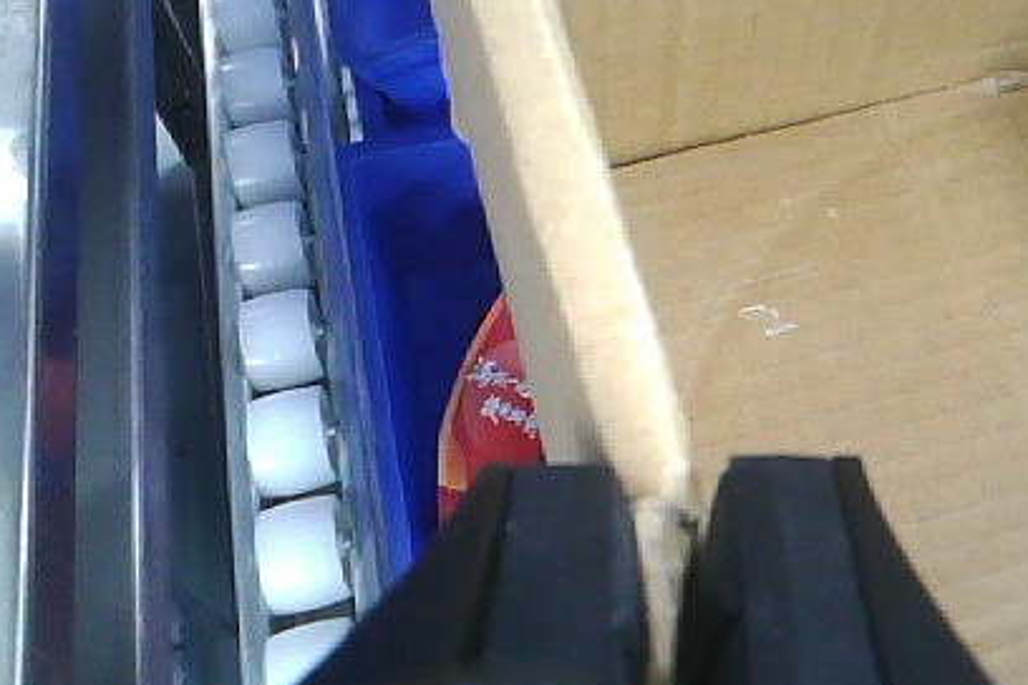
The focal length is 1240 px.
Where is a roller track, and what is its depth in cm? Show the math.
Pixel: (275, 368)
Opposite edges: (213, 175), (334, 166)
Apparent size = √((334 − 213)² + (175 − 166)²) = 121 px
True size ≈ 4.4 cm
Depth = focal length × true size ÷ apparent size = 1240 × 4.4 ÷ 121 = 45.1 cm
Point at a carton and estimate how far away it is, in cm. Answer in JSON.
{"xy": [1006, 13], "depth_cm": 34.1}
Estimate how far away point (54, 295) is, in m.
0.40
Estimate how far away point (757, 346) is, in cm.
33.4
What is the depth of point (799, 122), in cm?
36.5
